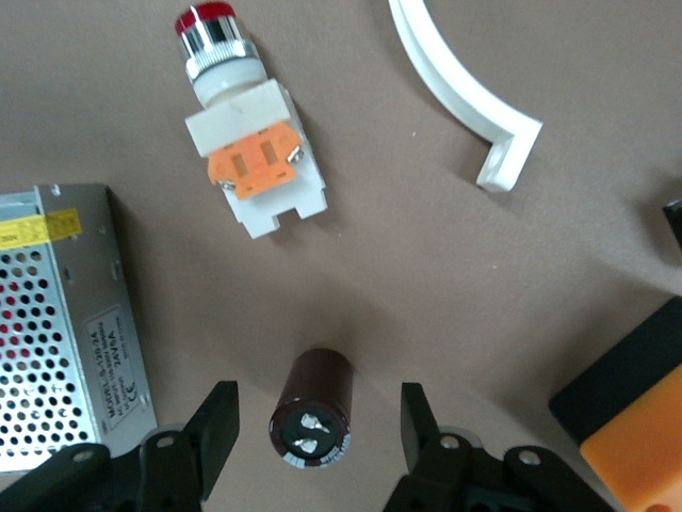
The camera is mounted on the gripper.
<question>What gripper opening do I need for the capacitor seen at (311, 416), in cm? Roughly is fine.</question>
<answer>3 centimetres</answer>
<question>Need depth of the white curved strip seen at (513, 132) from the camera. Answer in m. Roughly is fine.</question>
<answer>0.14 metres</answer>
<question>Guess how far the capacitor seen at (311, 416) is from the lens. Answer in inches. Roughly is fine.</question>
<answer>6 inches</answer>
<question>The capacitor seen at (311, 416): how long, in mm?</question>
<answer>50 millimetres</answer>
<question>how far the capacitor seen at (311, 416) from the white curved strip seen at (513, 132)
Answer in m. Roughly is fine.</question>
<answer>0.12 metres</answer>
